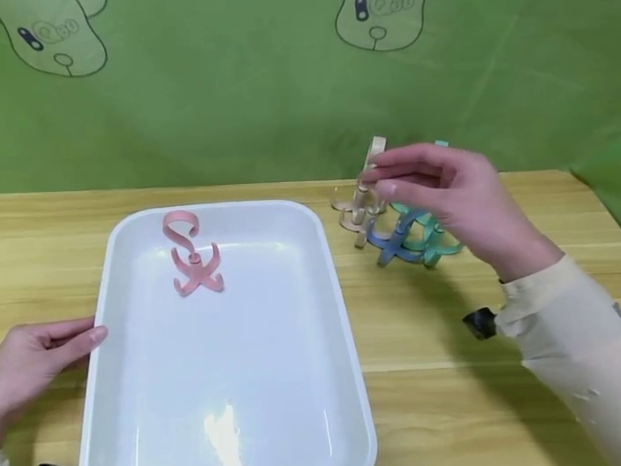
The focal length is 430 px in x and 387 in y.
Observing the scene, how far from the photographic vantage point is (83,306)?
0.493 m

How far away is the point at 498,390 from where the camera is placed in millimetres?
465

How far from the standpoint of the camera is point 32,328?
14.52 inches

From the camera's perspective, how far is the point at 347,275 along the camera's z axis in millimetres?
544

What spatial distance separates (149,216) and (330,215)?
9.80 inches

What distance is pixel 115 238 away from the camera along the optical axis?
46.8cm

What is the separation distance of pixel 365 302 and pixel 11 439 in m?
0.406

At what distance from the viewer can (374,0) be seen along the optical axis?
0.432 m

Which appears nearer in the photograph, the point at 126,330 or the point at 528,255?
the point at 528,255

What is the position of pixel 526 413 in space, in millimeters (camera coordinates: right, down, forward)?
(222, 208, 455)

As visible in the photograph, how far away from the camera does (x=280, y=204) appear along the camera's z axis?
0.525 m

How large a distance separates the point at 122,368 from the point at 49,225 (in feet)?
0.911

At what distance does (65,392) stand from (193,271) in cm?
20.3

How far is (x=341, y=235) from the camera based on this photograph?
59.2 centimetres

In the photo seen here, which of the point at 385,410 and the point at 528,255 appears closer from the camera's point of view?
the point at 528,255

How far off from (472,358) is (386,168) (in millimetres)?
255

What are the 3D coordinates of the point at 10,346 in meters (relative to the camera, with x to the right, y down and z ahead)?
(-0.268, 0.112, 0.349)

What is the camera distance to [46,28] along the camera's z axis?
1.253 feet

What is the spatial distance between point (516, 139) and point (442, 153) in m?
0.324

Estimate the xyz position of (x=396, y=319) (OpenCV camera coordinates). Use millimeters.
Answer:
(99, 111, 500)
